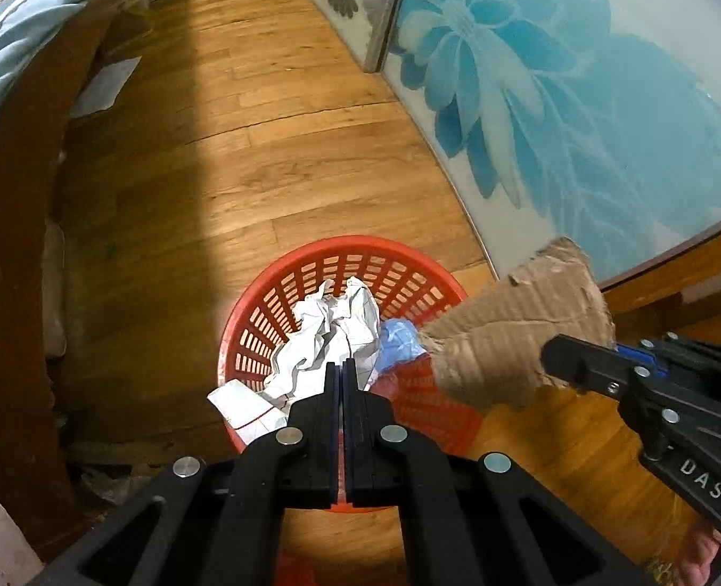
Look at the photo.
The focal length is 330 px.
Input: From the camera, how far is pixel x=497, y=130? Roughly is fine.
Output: 492 mm.
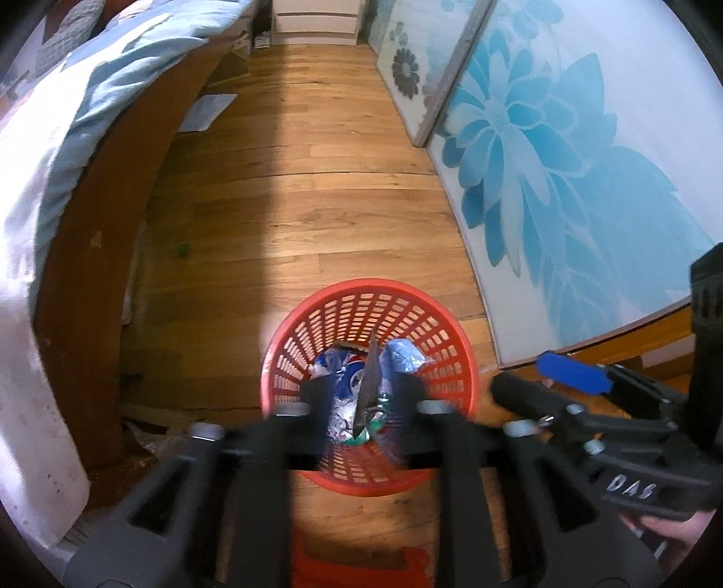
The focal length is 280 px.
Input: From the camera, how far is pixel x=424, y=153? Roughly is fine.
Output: 848 mm.
